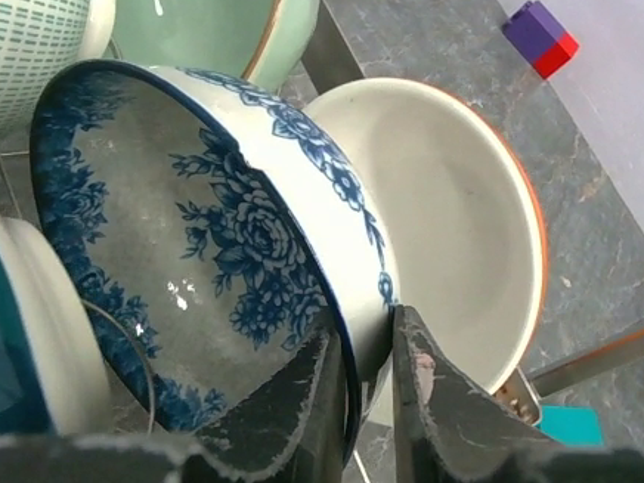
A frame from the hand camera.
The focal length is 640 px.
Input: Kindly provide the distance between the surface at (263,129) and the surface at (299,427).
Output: Straight line: 0.068 m.
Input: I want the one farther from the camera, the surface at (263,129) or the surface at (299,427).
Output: It's the surface at (263,129).
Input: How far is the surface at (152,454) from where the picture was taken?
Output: Depth: 0.034 m.
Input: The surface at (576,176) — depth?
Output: Around 0.511 m.
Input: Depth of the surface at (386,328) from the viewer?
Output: Somewhere near 0.133 m.
